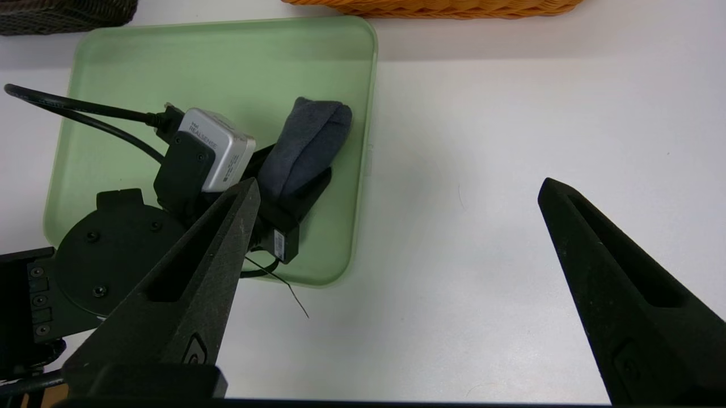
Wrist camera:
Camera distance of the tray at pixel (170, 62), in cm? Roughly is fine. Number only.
43

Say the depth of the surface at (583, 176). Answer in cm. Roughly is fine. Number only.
31

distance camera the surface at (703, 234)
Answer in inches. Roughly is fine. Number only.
11

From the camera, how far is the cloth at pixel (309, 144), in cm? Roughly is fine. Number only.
32

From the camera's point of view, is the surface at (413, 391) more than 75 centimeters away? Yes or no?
no

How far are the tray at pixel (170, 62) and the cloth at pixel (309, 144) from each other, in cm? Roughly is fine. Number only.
24

